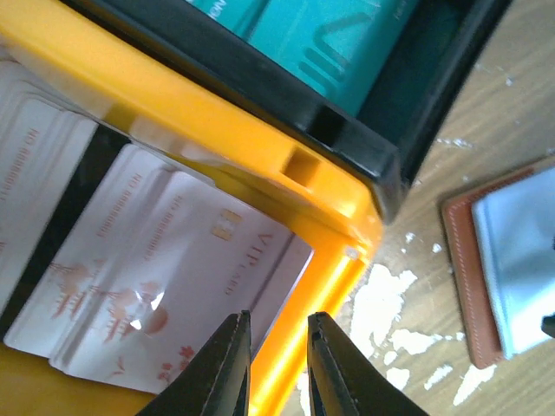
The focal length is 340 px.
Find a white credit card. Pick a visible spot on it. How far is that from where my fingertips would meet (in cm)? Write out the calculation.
Where the fingertips would meet: at (278, 333), depth ≈ 9.5 cm
White credit card: at (105, 227), depth ≈ 12.5 cm
Ahead = object depth - fingertip depth = 12.5 - 9.5 = 3.0 cm
Right of the fingertips ≈ -6.4 cm
Down from the fingertips ≈ -2.8 cm
Total distance = √(ahead² + right² + down²) = √(3.0² + (-6.4)² + (-2.8)²) = 7.6 cm
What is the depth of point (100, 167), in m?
0.123
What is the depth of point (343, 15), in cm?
13.6
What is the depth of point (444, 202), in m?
0.173
